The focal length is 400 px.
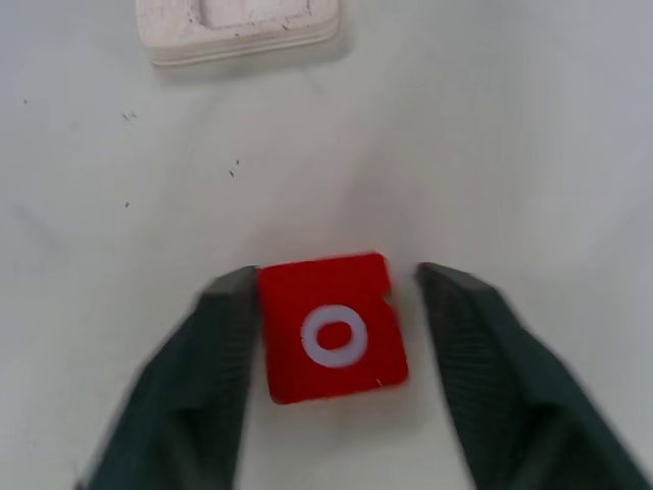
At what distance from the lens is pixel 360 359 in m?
0.101

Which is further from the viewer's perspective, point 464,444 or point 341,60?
point 341,60

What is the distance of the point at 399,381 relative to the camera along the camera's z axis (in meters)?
0.100

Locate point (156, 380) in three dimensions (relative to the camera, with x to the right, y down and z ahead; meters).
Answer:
(-0.028, 0.023, 0.069)

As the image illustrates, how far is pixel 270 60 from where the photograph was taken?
124mm

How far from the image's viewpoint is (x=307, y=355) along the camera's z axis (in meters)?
0.102

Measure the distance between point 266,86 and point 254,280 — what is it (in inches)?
2.39

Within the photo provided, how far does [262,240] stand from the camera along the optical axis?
0.118 metres

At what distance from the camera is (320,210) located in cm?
12.0

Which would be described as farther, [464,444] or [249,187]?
[249,187]

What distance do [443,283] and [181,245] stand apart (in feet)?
0.242

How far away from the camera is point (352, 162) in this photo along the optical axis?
122mm

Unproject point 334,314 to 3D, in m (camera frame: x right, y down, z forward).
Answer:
(0.003, 0.018, 0.103)

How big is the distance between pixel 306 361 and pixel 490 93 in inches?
3.99

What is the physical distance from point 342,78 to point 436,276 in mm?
68

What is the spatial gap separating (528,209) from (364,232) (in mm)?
50

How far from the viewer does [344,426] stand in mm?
108

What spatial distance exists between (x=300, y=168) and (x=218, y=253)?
0.035 metres

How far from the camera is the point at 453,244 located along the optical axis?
4.67 inches

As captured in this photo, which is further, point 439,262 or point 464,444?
point 439,262

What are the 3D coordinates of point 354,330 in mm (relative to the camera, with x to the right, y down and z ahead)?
(9, 22, 103)
